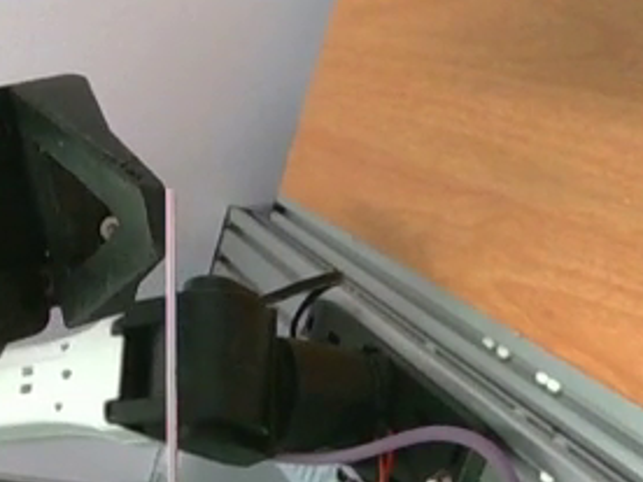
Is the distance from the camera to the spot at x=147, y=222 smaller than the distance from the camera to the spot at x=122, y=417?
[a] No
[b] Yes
b
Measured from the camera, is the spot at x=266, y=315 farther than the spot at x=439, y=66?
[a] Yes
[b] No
b
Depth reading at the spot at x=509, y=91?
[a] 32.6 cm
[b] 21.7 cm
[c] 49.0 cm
c
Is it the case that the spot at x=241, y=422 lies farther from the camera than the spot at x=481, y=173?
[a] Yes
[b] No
b
